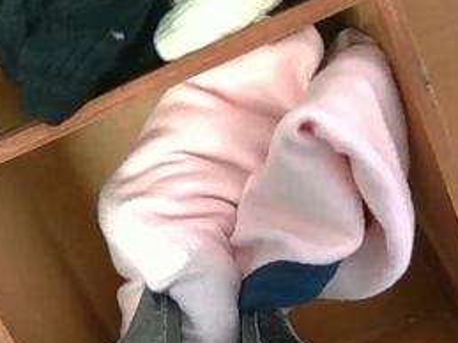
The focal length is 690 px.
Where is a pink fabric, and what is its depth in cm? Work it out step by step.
Pixel: (326, 202)
Edges: (316, 264), (372, 43)
Span in the image = √((372 − 316)² + (264 − 43)²) = 228 px
Real span ≈ 4.0 cm
Distance = focal length × real span ÷ span in the image = 690 × 4.0 ÷ 228 = 12.1 cm
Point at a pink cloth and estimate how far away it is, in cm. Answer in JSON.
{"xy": [168, 202], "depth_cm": 12.8}
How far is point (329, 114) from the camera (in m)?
0.116
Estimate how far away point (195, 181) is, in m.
0.128
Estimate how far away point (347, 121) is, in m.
0.116
